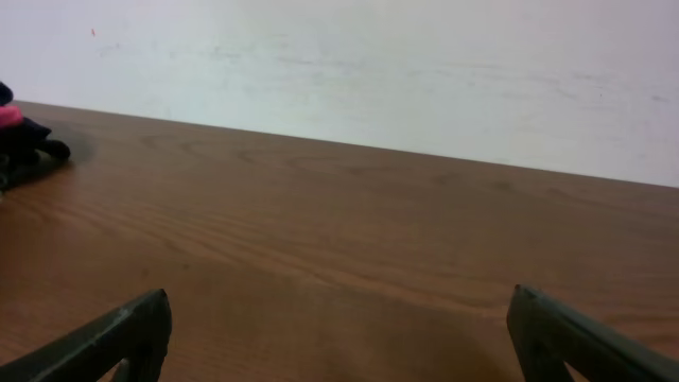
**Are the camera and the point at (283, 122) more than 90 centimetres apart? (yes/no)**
No

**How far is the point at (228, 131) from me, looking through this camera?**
66.9 centimetres

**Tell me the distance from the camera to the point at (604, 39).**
45.9 centimetres

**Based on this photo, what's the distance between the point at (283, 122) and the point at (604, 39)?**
50.1 centimetres

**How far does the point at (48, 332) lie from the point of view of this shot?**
27.8 centimetres

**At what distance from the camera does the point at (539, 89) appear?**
50.4 centimetres

